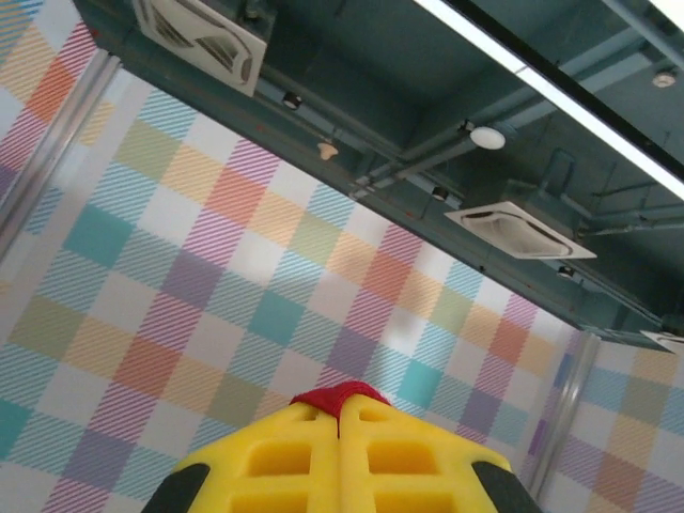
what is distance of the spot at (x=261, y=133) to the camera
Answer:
around 4.2 m
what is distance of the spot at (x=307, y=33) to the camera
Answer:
around 3.6 m
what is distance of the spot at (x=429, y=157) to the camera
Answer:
around 3.7 m
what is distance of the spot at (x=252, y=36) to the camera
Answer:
around 2.6 m
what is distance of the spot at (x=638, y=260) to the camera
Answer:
around 4.1 m
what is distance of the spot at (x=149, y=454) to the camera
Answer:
around 0.7 m
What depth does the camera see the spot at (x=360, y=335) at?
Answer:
around 0.9 m
